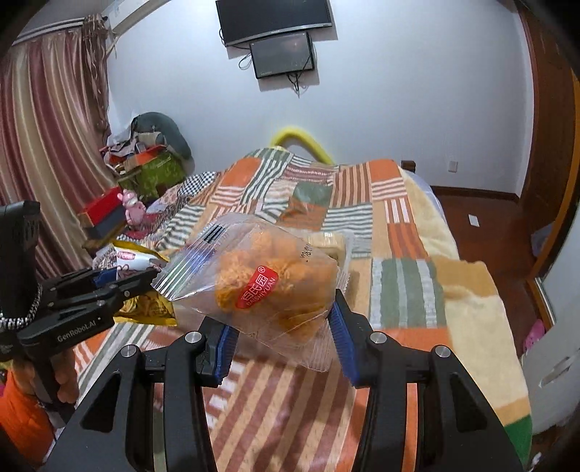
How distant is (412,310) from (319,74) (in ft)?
4.922

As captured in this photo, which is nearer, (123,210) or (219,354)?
(219,354)

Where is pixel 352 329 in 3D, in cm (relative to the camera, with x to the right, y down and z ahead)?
(2.8, 3.5, 8.2)

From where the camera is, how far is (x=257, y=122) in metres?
1.461

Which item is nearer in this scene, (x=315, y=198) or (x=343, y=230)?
(x=343, y=230)

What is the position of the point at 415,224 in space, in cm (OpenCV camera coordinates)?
(29.2, -3.6, 43.3)

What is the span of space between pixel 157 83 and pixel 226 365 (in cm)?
210.8

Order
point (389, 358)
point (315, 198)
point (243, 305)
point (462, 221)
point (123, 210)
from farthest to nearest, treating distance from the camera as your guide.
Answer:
point (462, 221) → point (123, 210) → point (315, 198) → point (243, 305) → point (389, 358)

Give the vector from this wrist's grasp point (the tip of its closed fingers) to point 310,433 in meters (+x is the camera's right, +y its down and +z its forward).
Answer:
(0.024, 0.138, 0.017)

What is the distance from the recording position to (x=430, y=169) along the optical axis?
54.58 inches

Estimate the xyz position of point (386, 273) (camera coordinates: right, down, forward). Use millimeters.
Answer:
(142, 45, 284)

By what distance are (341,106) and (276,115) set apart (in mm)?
460

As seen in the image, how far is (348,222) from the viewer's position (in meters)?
0.516

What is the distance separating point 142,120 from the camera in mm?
1391

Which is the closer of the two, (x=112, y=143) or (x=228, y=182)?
(x=228, y=182)

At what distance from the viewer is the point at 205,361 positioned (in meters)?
0.068

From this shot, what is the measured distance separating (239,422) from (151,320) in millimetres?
132

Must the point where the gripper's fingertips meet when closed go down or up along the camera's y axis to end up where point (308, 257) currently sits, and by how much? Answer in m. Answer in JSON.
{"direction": "up", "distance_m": 0.029}

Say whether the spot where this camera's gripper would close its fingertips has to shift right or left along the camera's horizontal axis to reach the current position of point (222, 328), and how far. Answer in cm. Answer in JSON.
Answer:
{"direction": "left", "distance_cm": 2.6}

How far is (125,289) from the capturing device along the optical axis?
0.139 m

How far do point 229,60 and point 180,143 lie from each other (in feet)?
2.508

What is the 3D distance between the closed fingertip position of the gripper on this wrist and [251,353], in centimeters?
15.0

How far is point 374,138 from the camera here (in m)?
1.369

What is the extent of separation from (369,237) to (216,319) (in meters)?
0.403

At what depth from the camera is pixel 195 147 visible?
1.660 m

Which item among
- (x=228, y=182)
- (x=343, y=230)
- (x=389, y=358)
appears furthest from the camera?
(x=228, y=182)

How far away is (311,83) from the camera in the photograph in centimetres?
121.0
